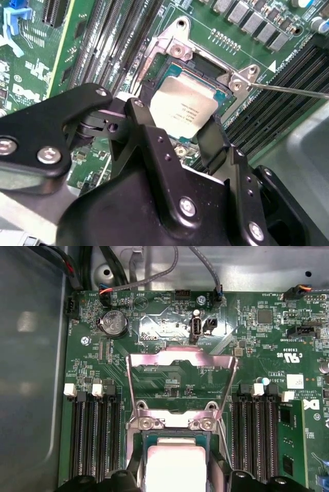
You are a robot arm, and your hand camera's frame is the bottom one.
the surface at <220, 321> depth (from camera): 16.7 cm.
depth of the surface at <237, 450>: 15.3 cm.
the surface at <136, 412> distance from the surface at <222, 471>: 7.4 cm.
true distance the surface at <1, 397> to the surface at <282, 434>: 17.9 cm.
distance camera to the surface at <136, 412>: 15.7 cm.
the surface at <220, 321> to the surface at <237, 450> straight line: 10.3 cm.
